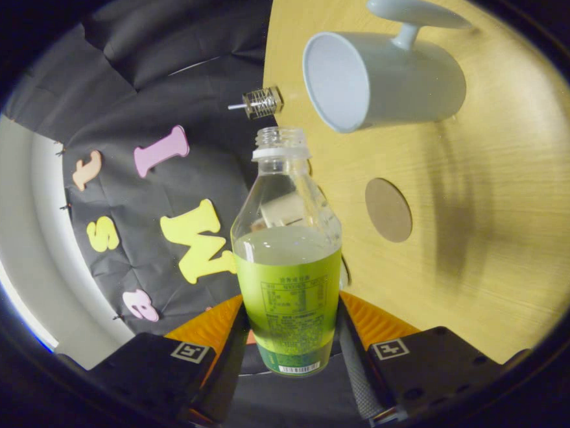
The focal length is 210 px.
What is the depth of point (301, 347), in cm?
10.1
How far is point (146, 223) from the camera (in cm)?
80.1
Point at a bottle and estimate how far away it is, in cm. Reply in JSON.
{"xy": [286, 230], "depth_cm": 10.0}
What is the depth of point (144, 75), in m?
0.62
